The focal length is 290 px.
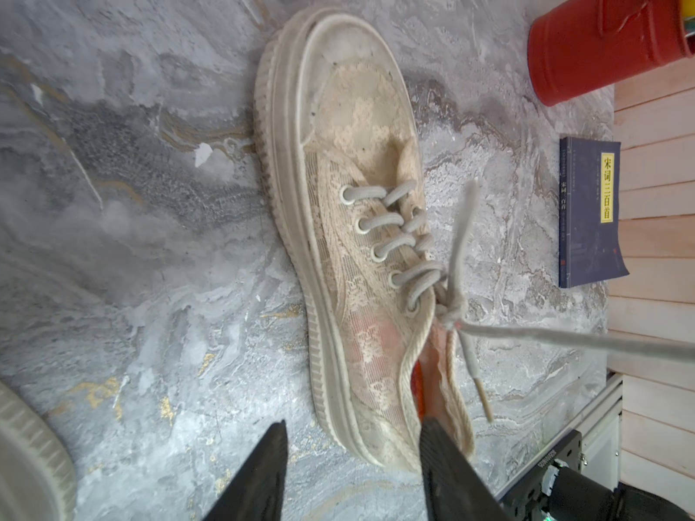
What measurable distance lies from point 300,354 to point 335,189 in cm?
10.3

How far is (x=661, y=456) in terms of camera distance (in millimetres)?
513

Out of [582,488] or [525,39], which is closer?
[525,39]

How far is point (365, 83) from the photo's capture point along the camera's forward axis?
15.3cm

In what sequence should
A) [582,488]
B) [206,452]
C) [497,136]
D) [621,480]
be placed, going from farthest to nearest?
[621,480], [582,488], [497,136], [206,452]

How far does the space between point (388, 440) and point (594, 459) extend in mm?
557

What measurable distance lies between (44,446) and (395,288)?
0.519ft

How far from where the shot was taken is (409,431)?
0.466ft

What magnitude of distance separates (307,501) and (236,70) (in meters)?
0.254

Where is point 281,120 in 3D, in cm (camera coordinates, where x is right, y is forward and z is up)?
(-3.1, 14.0, 6.2)

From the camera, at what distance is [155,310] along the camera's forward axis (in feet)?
0.482

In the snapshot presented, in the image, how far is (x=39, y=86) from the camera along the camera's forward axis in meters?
0.124

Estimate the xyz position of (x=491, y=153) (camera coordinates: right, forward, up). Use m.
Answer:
(0.144, 0.291, 0.100)

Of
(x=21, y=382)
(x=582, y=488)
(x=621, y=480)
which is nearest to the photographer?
(x=21, y=382)

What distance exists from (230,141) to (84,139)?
0.200ft

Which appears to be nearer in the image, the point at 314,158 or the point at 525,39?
the point at 314,158

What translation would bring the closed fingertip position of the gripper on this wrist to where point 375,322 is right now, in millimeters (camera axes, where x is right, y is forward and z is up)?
(12, 54, 22)

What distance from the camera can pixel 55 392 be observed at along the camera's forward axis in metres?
0.128

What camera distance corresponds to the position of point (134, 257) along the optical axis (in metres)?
0.142

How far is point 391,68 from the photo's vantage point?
15.6 cm

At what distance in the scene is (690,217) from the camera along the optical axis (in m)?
0.459

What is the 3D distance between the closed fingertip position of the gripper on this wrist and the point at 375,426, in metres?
0.064

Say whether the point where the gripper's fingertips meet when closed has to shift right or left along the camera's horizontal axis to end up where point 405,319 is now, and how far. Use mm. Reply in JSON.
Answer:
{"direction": "right", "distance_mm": 26}

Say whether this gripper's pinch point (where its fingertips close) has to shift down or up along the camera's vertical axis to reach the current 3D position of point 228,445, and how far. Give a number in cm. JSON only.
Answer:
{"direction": "down", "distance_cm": 4.7}

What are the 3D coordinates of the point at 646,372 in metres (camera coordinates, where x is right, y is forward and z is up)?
(0.549, 0.518, -0.192)

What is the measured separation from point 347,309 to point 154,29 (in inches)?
6.16
